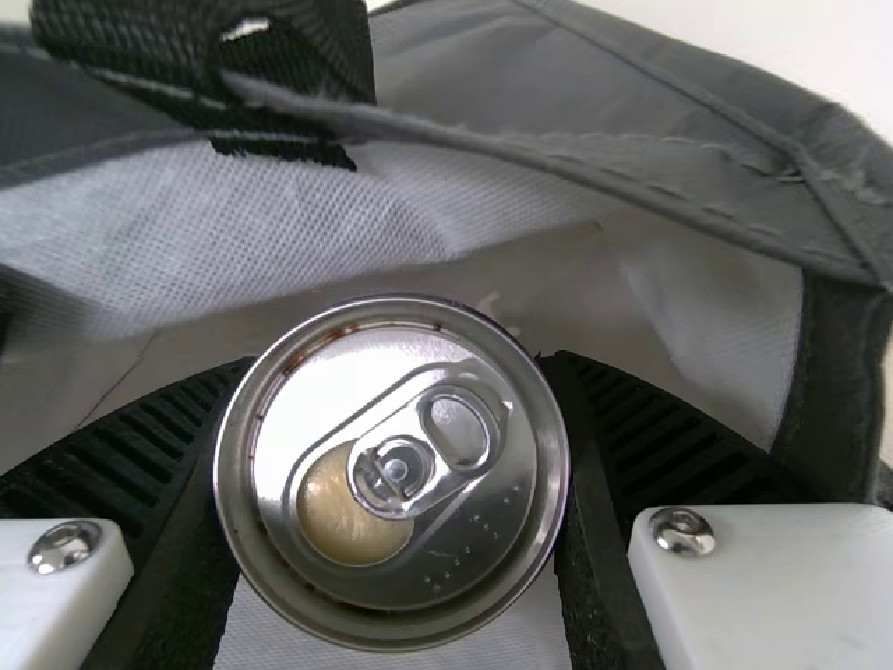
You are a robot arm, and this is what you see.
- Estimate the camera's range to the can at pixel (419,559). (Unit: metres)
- approx. 0.083 metres
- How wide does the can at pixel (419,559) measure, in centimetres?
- approx. 5.3 centimetres
